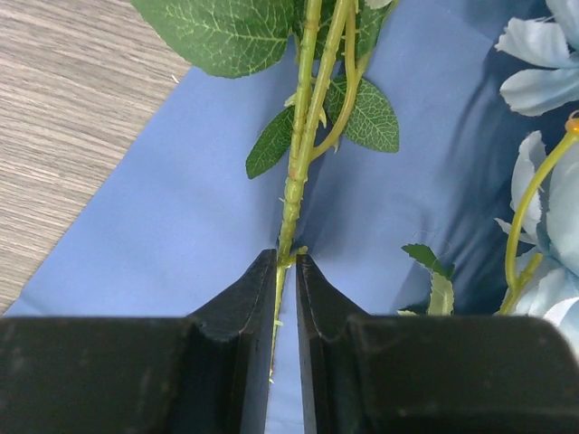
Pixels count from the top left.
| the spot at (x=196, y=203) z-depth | 14.8 cm. |
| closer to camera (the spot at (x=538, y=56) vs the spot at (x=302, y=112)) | The spot at (x=538, y=56). |
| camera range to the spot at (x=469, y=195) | 12.8 cm. |
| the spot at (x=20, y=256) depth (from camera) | 18.3 cm. |
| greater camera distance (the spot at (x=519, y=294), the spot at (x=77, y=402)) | The spot at (x=519, y=294). |
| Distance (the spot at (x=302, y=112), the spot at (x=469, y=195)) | 6.9 cm. |
